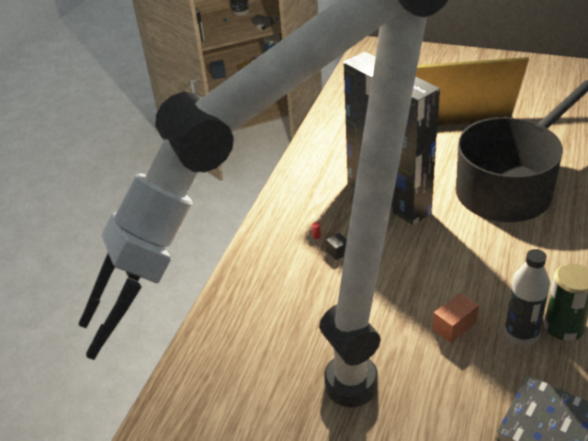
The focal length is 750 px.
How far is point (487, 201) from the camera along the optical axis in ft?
4.75

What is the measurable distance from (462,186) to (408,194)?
125 mm

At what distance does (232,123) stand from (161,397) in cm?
57.2

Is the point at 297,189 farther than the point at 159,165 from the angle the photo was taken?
Yes

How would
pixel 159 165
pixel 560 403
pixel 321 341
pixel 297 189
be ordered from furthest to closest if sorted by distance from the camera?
pixel 297 189 > pixel 321 341 > pixel 560 403 > pixel 159 165

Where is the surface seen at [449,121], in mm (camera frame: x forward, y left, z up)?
(1723, -358, 227)

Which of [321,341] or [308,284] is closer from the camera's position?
[321,341]

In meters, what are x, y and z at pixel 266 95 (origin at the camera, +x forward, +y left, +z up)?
(0.808, 0.029, 0.135)

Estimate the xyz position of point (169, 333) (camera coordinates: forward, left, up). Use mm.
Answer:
(2382, 394, -359)

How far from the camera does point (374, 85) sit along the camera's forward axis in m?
0.87

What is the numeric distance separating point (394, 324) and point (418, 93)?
404 mm

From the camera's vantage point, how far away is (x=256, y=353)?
1.26 metres

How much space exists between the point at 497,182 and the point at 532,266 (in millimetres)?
306

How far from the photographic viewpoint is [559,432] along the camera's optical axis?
3.568ft

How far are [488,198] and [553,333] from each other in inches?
12.36

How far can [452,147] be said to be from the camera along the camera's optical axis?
1665mm

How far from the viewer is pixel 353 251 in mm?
1000

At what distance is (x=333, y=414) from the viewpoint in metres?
1.16

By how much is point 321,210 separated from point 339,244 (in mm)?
146

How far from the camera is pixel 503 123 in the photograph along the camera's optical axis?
60.75 inches

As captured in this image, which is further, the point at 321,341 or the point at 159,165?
the point at 321,341

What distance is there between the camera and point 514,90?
163.9 cm

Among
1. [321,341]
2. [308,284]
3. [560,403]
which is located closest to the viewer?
[560,403]
